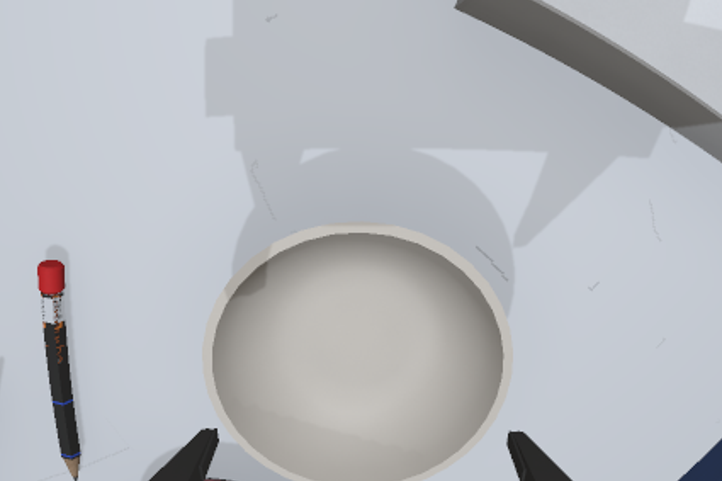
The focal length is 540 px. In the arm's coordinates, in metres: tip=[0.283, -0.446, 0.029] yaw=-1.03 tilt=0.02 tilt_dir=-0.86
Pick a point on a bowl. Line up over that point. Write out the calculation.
Bowl: at (357, 357)
Going straight down, the gripper lands at: (360, 341)
Gap right in the image ≈ -0.001 m
Gap up in the image ≈ -0.006 m
Image right, in the arm's axes = (cos(yaw), sin(yaw)) = (cos(-1.03), sin(-1.03)) = (0.515, -0.857)
Image up, in the arm's axes = (-sin(yaw), cos(yaw)) = (0.857, 0.515)
Move = gap right · image right + gap up · image up = -0.001 · (0.515, -0.857) + (-0.006) · (0.857, 0.515) = (-0.006, -0.002) m
Goal = tip + move = (0.283, -0.446) + (-0.006, -0.002) = (0.277, -0.448) m
Length of the move = √((-0.006)² + (-0.002)²) = 0.006 m
Already lined up (within 0.02 m)? 0.006 < 0.02, so yes
